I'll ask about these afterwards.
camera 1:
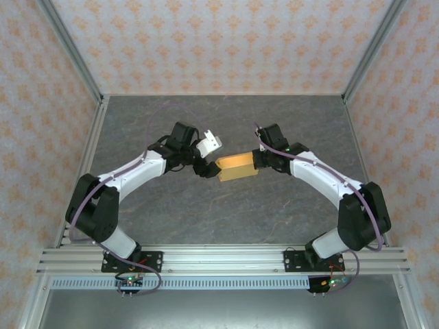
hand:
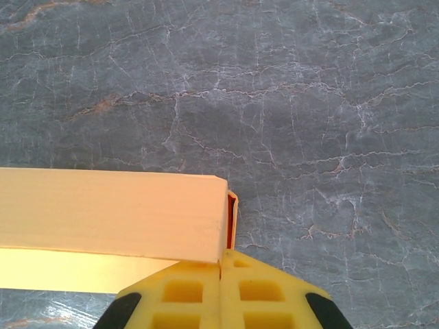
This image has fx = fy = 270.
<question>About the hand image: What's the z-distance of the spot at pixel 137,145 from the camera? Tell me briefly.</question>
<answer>Looks like 21.6 centimeters.</answer>
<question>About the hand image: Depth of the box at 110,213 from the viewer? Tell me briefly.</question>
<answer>The camera is 9.3 centimeters from the box at 110,213.</answer>
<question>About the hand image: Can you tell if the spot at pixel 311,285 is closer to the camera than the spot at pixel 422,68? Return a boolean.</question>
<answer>true</answer>
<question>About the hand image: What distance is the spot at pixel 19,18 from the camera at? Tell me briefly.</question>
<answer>The camera is 24.0 centimeters from the spot at pixel 19,18.</answer>
